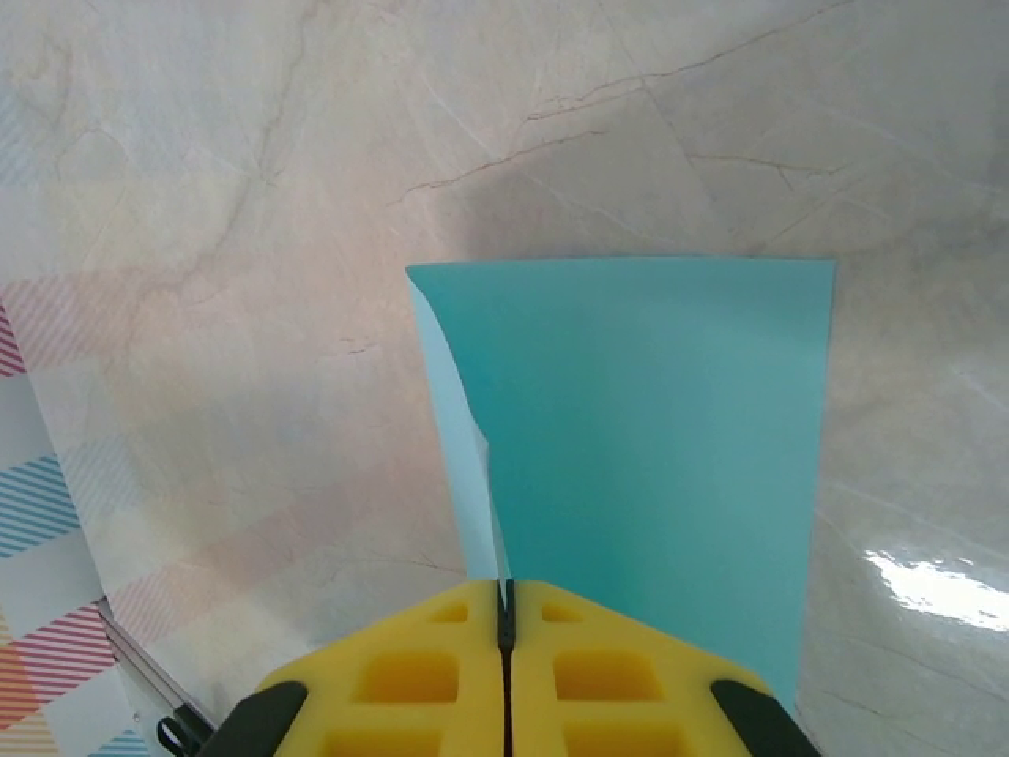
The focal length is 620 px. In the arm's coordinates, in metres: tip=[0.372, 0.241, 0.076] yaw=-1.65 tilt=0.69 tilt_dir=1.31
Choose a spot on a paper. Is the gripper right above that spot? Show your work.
Paper: pixel (642, 398)
Where the gripper would land: (684, 461)
Offset right in the picture ~ -0.011 m
Offset up in the picture ~ 0.012 m
Picture right, in the arm's axes = (cos(yaw), sin(yaw)) = (cos(-1.65), sin(-1.65)) = (-0.079, -0.997)
Picture up, in the arm's axes = (-sin(yaw), cos(yaw)) = (0.997, -0.079)
Move = offset right * picture right + offset up * picture up = -0.011 * (-0.079, -0.997) + 0.012 * (0.997, -0.079) = (0.013, 0.010) m
Target = tip + move = (0.372, 0.241) + (0.013, 0.010) = (0.385, 0.251) m
Distance to move = sqrt(0.013**2 + 0.010**2) = 0.016 m
Lined up (within 0.02 m)? 0.016 < 0.02, so yes
